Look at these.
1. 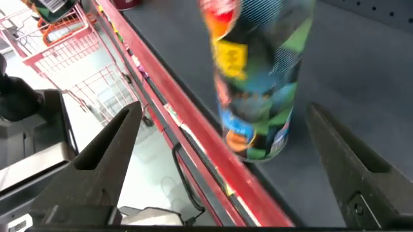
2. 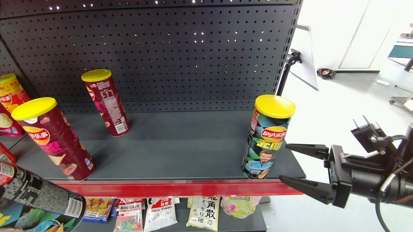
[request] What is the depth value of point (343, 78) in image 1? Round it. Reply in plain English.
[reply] About 10in.
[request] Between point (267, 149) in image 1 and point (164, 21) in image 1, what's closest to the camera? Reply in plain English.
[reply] Point (267, 149) in image 1 is nearer.
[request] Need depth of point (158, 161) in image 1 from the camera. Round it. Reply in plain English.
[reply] Approximately 52in.
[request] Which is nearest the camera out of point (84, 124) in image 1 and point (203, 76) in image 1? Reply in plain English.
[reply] Looks like point (203, 76) in image 1.
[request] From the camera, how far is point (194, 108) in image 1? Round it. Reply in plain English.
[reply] Its depth is about 10in.
